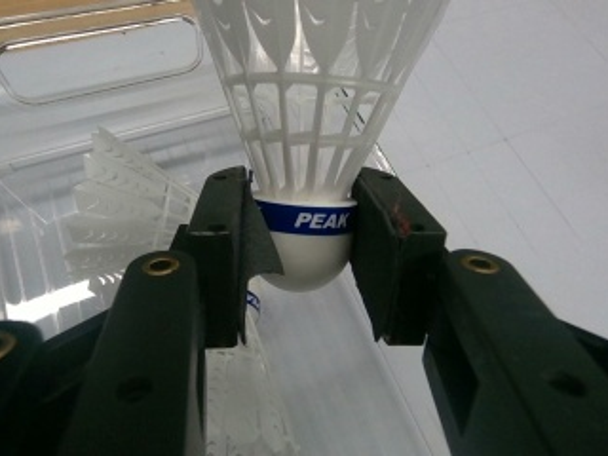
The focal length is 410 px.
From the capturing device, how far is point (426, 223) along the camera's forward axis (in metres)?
0.086

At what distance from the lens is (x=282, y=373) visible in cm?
18.5

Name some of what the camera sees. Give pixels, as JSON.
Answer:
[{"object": "clear plastic rectangular tray", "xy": [94, 61]}]

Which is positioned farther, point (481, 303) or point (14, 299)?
point (14, 299)

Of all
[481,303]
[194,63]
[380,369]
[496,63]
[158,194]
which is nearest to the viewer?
[481,303]

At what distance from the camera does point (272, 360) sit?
0.186m

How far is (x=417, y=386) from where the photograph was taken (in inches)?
7.59

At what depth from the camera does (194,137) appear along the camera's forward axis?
9.00 inches

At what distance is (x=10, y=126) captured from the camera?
213 millimetres

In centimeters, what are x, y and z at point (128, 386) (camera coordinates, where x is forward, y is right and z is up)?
(5.2, -2.3, -2.1)

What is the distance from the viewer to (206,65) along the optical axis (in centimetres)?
25.1

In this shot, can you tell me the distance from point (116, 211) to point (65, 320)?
0.222 ft

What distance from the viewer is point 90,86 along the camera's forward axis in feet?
0.761

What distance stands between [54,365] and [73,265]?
94 mm

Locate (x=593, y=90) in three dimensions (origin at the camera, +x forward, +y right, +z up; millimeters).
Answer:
(299, 202, 96)

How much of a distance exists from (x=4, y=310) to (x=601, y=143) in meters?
0.355

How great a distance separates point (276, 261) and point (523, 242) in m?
0.189

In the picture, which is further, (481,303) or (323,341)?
(323,341)
